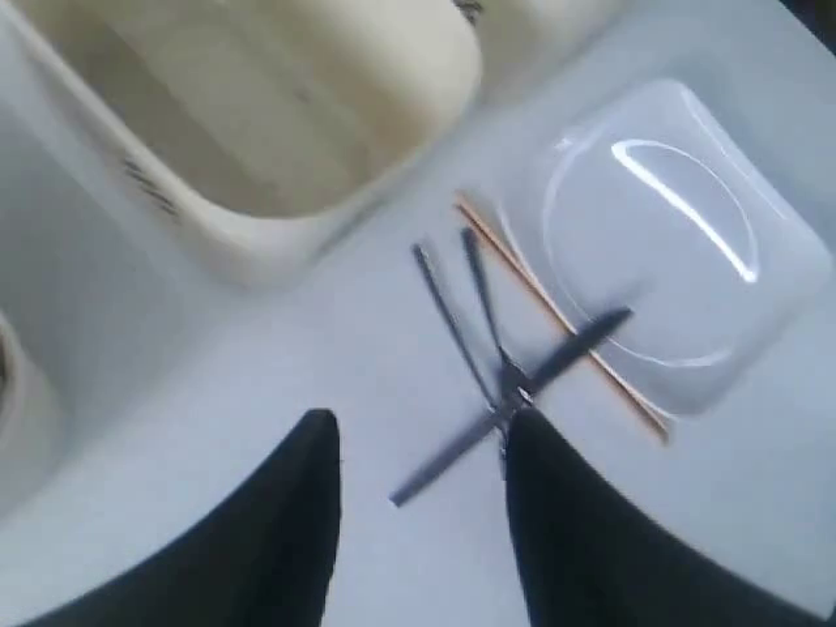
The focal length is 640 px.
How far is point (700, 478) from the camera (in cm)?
45.6
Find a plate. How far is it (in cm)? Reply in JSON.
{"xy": [643, 212], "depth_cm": 51.8}
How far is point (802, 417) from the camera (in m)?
0.49
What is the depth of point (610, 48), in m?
0.58
